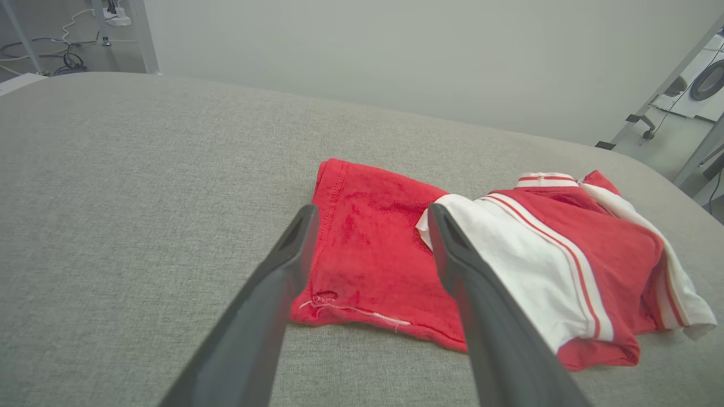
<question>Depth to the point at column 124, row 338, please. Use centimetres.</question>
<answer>Depth: 14.3 cm.</answer>
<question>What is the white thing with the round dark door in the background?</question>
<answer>It looks like a front-loading washing machine or dryer.</answer>
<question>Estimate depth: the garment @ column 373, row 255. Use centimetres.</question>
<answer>About 19.0 cm from the camera.</answer>
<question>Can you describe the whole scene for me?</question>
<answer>A crumpled piece of red and white fabric lies on a wide grey surface, with the two dark fingers of a gripper reaching in from the bottom. Behind the surface is a pale panel, with some cables at the upper left and a white machine with a round door at the upper right.</answer>
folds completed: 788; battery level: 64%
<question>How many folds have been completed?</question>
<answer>788 folds have been completed.</answer>
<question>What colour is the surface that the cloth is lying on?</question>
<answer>The surface is grey.</answer>
